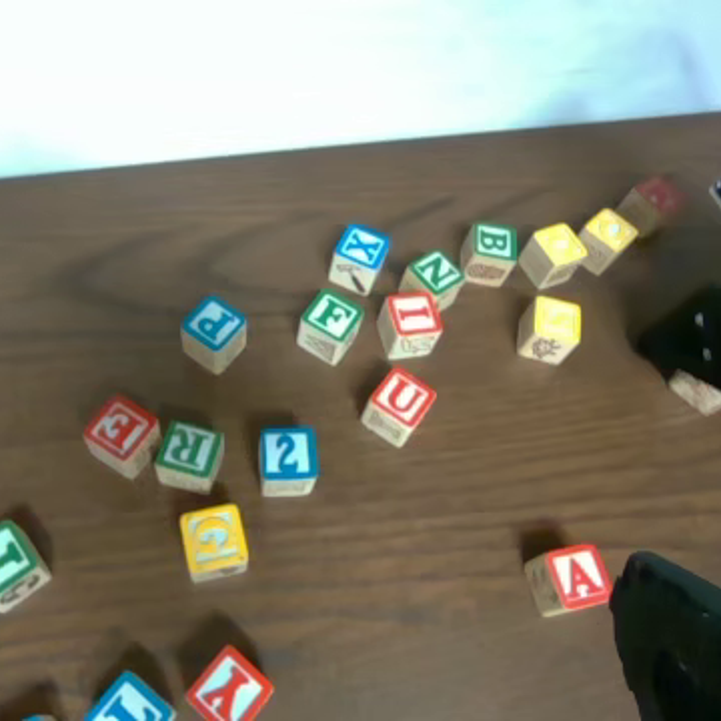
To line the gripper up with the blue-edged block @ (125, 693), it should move 77 mm to the left and 191 mm down.
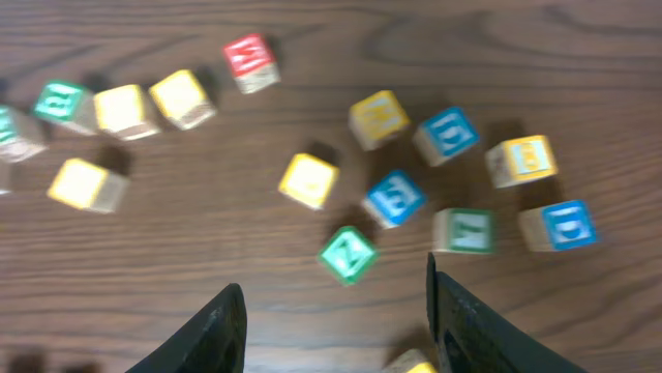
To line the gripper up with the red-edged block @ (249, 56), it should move 61 mm to the left and 54 mm up.
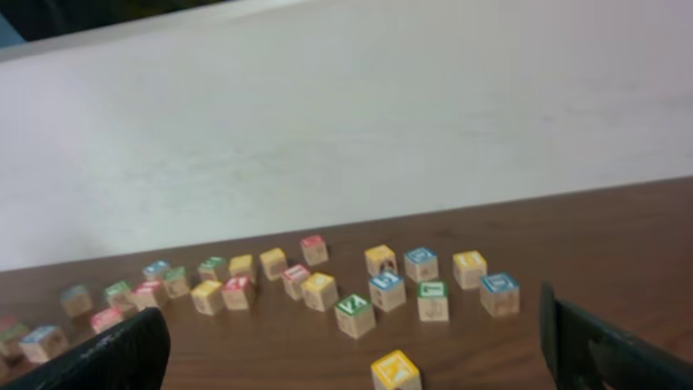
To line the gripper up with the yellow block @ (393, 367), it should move 37 mm to the right and 180 mm down.
